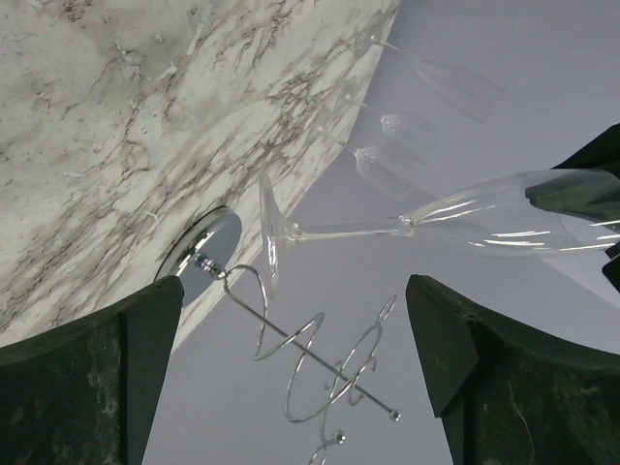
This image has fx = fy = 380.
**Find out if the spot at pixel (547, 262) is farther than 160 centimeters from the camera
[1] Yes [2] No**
2

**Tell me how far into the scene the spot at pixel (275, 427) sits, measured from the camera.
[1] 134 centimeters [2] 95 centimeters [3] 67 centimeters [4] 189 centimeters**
3

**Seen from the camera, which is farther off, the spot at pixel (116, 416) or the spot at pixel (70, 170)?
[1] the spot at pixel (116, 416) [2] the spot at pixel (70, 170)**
2

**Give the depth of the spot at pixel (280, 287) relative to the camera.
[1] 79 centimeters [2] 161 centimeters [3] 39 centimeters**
1

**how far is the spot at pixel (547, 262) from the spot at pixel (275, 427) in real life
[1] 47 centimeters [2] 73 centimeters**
2

